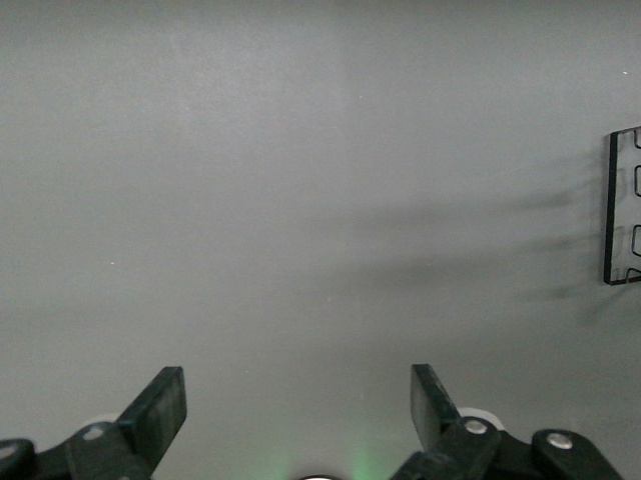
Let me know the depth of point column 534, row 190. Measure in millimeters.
545 millimeters.
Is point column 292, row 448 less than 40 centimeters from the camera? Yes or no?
No.
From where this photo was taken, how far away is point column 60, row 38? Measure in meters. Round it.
0.48 meters.
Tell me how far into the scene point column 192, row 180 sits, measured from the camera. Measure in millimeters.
536 millimeters.
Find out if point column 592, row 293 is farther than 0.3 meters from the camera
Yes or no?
Yes.
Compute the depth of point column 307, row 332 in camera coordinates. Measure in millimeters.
604 millimeters.
